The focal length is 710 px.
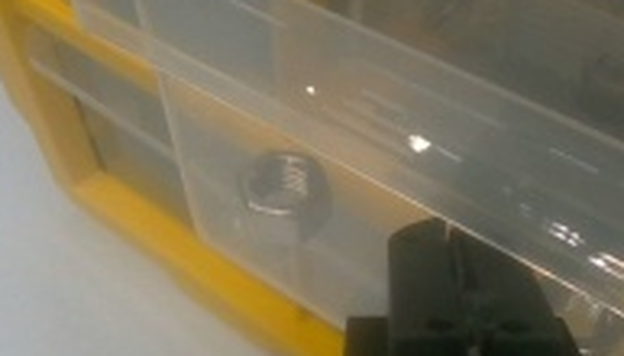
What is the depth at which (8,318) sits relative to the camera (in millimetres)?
303

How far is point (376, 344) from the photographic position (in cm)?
9.3

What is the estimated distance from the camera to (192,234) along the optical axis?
0.29 metres

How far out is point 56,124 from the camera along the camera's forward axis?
29.2cm

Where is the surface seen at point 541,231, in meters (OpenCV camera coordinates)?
(0.033, 0.008, 0.099)

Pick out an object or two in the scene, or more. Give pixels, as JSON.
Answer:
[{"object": "metal nut", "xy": [282, 189]}]

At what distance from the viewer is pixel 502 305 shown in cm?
8.8

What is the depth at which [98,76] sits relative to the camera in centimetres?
24.4

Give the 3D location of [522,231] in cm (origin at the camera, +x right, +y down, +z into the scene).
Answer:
(3.1, 0.8, 10.2)

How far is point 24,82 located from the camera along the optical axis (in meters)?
0.28

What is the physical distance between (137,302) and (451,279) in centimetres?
23.1

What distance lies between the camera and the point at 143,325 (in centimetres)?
29.7

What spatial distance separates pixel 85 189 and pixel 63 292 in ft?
0.15
